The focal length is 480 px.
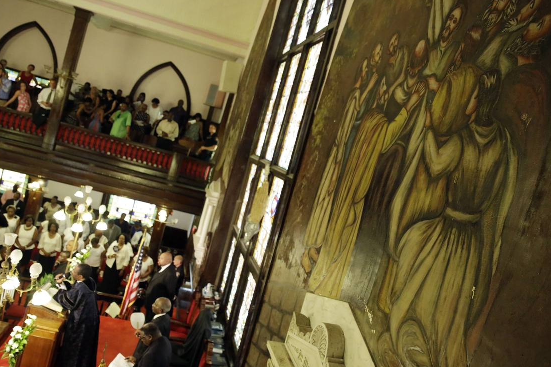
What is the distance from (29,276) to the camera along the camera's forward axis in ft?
32.4

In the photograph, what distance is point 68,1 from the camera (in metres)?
12.4

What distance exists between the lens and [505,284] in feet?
6.10

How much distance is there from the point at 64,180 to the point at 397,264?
11.4 metres

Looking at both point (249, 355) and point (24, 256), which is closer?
point (249, 355)

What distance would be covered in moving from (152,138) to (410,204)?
11476 millimetres

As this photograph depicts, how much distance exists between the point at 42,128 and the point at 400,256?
1187 cm

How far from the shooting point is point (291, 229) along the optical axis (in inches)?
202

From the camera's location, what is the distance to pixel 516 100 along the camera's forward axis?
6.81ft

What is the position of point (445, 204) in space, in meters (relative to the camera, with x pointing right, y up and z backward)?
(0.83, -0.10, -2.36)

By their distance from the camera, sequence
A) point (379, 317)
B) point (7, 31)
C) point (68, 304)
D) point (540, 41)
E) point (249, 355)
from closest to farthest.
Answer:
point (540, 41)
point (379, 317)
point (249, 355)
point (68, 304)
point (7, 31)

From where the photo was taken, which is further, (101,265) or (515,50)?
(101,265)

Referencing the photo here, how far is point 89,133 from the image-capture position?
12.4m

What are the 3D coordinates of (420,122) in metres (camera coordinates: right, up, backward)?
(0.86, 0.36, -2.87)

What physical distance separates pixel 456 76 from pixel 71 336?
20.2ft

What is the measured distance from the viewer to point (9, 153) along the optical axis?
39.4ft

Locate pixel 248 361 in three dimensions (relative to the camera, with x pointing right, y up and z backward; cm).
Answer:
(-30, -198, -538)

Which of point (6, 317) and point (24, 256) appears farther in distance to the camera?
point (24, 256)

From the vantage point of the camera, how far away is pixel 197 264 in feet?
35.1

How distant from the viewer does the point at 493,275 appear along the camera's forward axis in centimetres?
193

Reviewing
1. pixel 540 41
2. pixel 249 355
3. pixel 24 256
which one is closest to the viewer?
pixel 540 41

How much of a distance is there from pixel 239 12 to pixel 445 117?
37.5ft

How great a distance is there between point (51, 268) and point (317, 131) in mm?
7858
